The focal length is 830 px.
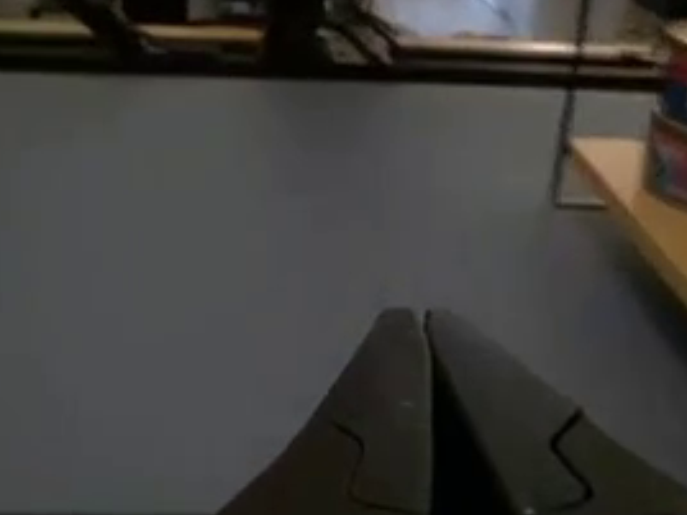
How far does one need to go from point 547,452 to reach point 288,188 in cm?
47.4

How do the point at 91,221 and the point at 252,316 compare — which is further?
the point at 91,221

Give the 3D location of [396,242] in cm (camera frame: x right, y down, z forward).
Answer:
(3.0, -0.9, 48.0)

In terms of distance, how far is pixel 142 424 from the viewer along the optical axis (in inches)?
13.10

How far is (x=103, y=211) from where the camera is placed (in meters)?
0.494

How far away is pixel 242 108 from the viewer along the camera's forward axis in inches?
26.33

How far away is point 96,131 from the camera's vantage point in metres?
0.604

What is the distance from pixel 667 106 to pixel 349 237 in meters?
0.184

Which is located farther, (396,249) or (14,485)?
(396,249)

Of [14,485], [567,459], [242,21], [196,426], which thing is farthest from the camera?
[242,21]

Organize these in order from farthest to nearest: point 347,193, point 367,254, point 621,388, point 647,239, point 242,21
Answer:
1. point 242,21
2. point 347,193
3. point 367,254
4. point 647,239
5. point 621,388

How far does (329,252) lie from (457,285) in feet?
0.240

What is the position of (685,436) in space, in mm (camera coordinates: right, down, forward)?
(139, 72, 346)

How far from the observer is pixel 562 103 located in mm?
727

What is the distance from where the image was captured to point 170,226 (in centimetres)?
48.2

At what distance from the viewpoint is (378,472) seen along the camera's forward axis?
0.216 ft

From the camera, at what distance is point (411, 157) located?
1.966 ft

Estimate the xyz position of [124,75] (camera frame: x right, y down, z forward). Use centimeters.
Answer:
(-19.2, -15.9, 72.5)

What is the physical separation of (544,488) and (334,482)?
16mm

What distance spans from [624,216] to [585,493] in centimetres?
39.6

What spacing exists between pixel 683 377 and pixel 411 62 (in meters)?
0.443

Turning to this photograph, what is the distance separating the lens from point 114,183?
528 mm
